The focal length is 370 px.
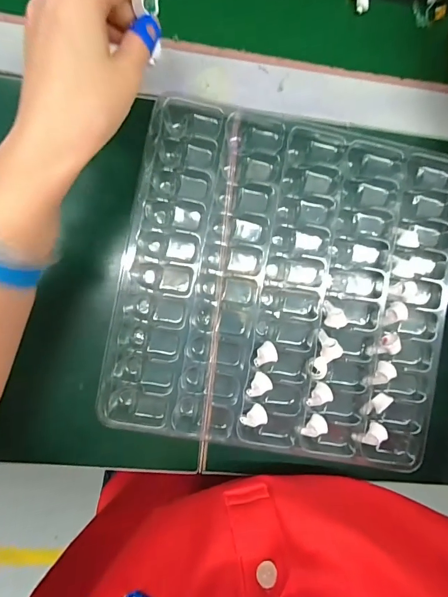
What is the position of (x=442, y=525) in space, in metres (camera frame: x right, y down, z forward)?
(0.140, 0.145, 0.235)

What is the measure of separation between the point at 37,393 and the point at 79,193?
176 mm

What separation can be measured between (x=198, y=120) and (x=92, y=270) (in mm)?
169

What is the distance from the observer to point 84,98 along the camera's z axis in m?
0.188

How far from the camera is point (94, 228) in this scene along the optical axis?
34.6cm

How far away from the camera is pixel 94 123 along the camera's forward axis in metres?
0.194

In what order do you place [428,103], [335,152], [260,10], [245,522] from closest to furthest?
1. [245,522]
2. [335,152]
3. [428,103]
4. [260,10]

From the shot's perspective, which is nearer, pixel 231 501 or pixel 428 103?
pixel 231 501

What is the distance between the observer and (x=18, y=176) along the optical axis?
0.190 metres

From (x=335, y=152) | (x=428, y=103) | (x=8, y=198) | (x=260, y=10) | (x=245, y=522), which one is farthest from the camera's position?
(x=260, y=10)

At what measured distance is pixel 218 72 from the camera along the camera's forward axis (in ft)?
0.979

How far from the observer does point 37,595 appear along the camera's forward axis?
229 mm

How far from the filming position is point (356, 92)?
1.023 feet

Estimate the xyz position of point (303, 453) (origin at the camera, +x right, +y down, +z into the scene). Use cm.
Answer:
(6.3, 12.1, 28.9)

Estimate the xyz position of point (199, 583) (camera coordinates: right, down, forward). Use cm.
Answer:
(-1.3, 15.0, 19.9)

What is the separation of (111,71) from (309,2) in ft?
1.178

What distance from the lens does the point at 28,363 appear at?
0.312m

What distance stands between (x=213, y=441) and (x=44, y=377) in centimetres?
15.3

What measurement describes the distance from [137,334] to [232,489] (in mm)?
133

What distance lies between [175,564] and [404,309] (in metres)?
0.231

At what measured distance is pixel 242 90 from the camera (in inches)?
11.88

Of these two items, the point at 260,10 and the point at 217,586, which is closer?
the point at 217,586
